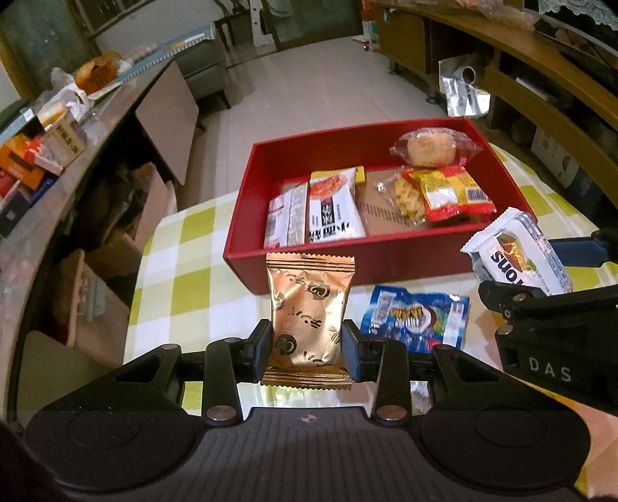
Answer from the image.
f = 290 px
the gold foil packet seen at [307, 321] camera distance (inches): 6.1
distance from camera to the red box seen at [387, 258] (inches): 9.5
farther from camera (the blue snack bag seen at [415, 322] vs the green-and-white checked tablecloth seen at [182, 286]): green-and-white checked tablecloth
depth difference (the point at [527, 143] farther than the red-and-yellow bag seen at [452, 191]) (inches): 11.3
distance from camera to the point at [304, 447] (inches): 2.0
